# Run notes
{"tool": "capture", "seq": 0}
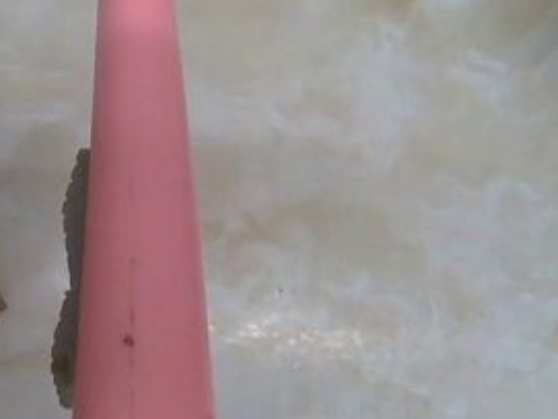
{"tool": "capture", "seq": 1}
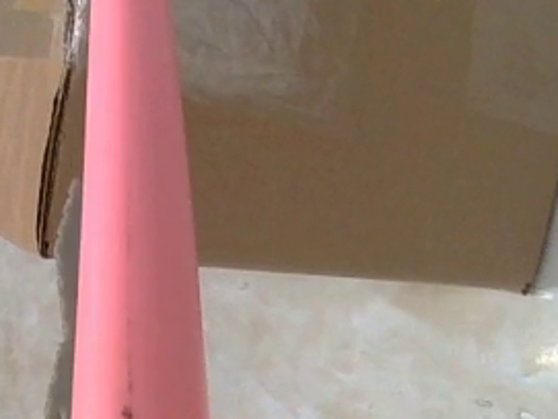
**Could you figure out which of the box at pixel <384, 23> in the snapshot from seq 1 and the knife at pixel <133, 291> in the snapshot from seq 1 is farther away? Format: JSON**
{"value": "box"}

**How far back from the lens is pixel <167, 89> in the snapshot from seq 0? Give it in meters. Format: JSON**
{"value_m": 0.102}

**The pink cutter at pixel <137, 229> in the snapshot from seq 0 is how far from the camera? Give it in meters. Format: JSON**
{"value_m": 0.087}

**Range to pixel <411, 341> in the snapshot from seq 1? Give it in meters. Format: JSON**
{"value_m": 0.304}

